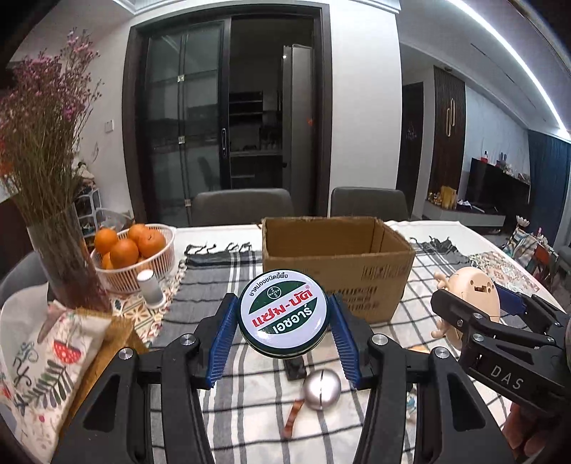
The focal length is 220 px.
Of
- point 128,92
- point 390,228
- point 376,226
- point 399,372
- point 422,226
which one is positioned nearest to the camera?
point 399,372

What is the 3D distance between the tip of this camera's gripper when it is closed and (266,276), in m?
0.02

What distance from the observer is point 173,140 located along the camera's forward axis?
1.37 m

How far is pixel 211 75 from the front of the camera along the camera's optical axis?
46.19 inches

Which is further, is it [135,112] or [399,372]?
[135,112]

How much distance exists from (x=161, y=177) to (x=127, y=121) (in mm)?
564

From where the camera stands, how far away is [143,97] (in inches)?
45.44

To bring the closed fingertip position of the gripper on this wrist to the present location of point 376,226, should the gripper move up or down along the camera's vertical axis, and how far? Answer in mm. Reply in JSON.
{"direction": "up", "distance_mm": 68}

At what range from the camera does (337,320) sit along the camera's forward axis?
9.6cm

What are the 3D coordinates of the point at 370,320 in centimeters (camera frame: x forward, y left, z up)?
(34.7, -15.3, -13.7)

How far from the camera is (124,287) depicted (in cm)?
39.7

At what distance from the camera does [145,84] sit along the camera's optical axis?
1099mm

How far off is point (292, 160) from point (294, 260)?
1549 mm

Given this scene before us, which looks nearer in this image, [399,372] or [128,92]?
[399,372]

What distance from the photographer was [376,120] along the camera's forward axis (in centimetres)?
133.8

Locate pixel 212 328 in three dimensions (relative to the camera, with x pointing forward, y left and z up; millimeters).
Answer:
(84, 29, -36)

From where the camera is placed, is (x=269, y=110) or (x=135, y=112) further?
(x=269, y=110)

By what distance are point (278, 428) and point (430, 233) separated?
0.81 m

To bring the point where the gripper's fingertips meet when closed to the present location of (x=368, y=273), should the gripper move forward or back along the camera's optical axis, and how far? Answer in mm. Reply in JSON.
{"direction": "forward", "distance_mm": 165}

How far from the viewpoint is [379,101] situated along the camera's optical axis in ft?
4.17

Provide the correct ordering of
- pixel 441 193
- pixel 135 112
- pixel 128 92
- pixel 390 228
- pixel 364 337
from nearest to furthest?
1. pixel 364 337
2. pixel 390 228
3. pixel 128 92
4. pixel 135 112
5. pixel 441 193

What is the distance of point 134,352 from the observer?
6.1 centimetres

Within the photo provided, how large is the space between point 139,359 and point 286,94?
5.952 ft

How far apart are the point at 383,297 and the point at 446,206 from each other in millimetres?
2726

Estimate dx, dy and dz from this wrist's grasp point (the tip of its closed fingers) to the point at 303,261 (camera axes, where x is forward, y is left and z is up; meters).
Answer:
(0.147, -0.026, 0.011)

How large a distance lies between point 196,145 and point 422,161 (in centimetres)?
282.2

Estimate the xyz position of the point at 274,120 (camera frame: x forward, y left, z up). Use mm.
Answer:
(2967, 136, 1850)
